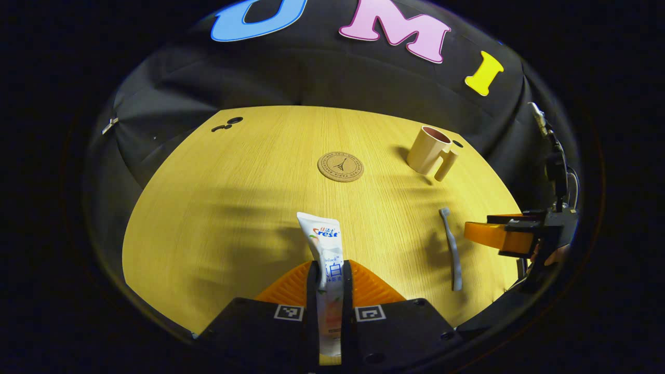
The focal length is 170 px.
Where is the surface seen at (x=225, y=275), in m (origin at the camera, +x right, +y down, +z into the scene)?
(-0.143, 0.127, 0.162)

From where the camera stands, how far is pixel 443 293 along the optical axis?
0.558 feet

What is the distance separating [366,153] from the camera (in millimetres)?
369

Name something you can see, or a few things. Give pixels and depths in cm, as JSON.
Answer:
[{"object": "grey toothbrush", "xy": [451, 246], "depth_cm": 22.5}, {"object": "beige cup", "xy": [427, 151], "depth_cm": 30.2}, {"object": "wooden desktop", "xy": [244, 208], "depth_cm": 23.6}, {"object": "white toothpaste tube", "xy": [324, 244], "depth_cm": 13.0}, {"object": "round cork coaster", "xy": [340, 165], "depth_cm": 32.2}]

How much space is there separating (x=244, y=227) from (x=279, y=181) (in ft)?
0.368

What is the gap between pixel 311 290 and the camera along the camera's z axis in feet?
0.278

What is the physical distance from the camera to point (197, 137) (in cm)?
34.4

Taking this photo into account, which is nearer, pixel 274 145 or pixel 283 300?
pixel 283 300

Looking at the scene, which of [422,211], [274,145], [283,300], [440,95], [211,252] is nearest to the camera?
[283,300]

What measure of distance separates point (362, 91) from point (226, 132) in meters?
0.454

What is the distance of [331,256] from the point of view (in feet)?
0.410

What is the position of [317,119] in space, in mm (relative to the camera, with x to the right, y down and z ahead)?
(-45, -247, 457)

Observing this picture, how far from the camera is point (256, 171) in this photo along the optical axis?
11.44 inches

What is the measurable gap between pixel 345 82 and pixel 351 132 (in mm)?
214

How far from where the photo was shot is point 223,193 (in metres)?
0.247

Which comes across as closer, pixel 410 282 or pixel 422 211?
pixel 410 282

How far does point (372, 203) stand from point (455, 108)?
2.077 feet

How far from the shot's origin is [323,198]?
0.886 feet
